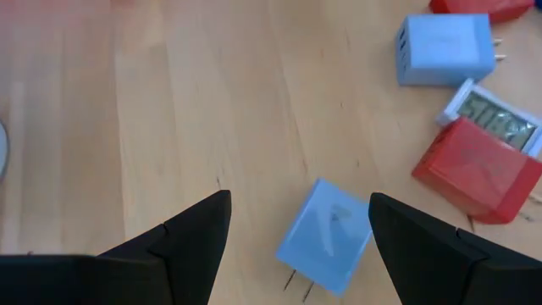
From the camera's view, the space between the red block at pixel (480, 173) and the light blue plug block at pixel (328, 236) lies on which side of the light blue plug block at pixel (328, 236), left or right?
Options: left | right
right
Would it be wrong to deny that the light blue plug block at pixel (328, 236) is to the left of the red block at pixel (480, 173), from the camera's perspective?
Options: no | yes
yes
